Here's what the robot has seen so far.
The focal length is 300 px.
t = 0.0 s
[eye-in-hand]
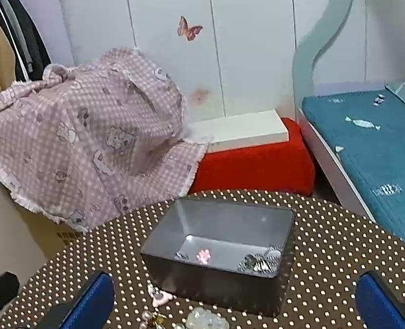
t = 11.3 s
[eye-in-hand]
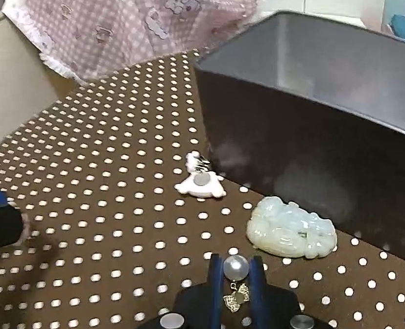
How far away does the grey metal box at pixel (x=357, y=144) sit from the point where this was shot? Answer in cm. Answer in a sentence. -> Looking through the camera, the grey metal box at pixel (x=357, y=144) is about 9.9 centimetres away.
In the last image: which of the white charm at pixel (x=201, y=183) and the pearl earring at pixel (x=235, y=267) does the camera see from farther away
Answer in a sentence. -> Seen from the camera, of the white charm at pixel (x=201, y=183) and the pearl earring at pixel (x=235, y=267) the further one is the white charm.
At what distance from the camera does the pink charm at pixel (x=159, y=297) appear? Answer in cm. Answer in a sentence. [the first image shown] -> From the lens, the pink charm at pixel (x=159, y=297) is about 31.0 centimetres away.
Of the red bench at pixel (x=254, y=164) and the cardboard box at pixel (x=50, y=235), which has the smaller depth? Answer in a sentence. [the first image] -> Between the red bench at pixel (x=254, y=164) and the cardboard box at pixel (x=50, y=235), the one that comes first in depth is the cardboard box.
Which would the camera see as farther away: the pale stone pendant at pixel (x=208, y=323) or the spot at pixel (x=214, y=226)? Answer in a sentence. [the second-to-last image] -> Measured from the camera, the farther of the pale stone pendant at pixel (x=208, y=323) and the spot at pixel (x=214, y=226) is the spot at pixel (x=214, y=226).
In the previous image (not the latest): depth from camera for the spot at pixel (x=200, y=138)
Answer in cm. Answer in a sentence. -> The distance between the lens and the spot at pixel (x=200, y=138) is 140.9 centimetres.
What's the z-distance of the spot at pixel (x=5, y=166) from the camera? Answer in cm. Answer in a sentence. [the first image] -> The scene depth at the spot at pixel (x=5, y=166) is 90.0 centimetres.
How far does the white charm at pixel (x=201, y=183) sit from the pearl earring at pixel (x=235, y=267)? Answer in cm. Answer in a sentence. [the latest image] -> As the crow flies, the pearl earring at pixel (x=235, y=267) to the white charm at pixel (x=201, y=183) is 6.1 centimetres.
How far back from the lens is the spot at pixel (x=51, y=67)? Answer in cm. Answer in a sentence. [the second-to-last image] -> The distance between the lens and the spot at pixel (x=51, y=67) is 113.0 centimetres.
